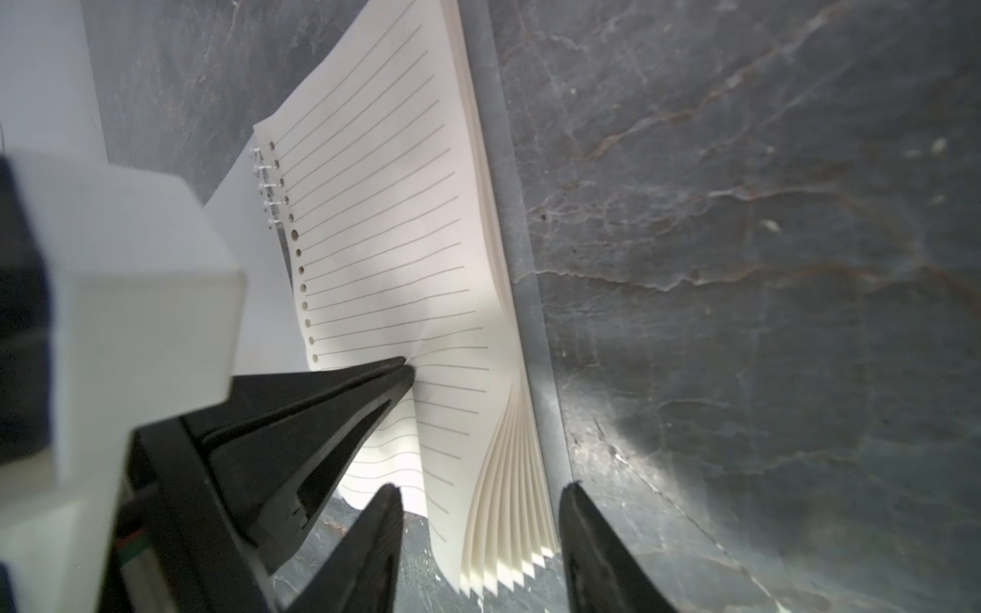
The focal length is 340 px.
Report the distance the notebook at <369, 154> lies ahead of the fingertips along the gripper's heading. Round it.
The approach-axis offset between the TCP and the notebook at <369, 154> is 0.10 metres.

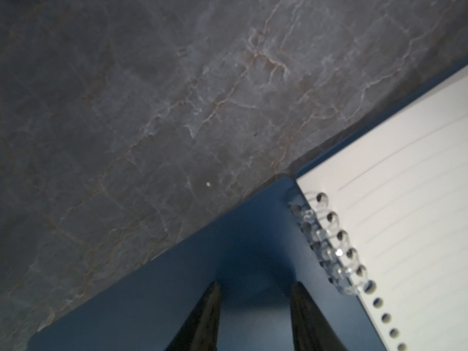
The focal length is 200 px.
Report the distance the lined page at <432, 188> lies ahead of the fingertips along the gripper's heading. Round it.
The approach-axis offset between the TCP and the lined page at <432, 188> is 0.02 metres.

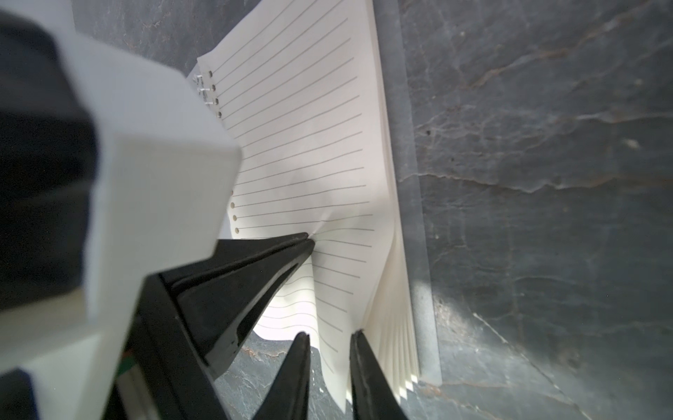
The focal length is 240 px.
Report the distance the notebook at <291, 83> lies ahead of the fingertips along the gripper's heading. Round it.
The approach-axis offset between the TCP and the notebook at <291, 83> is 0.09 metres.

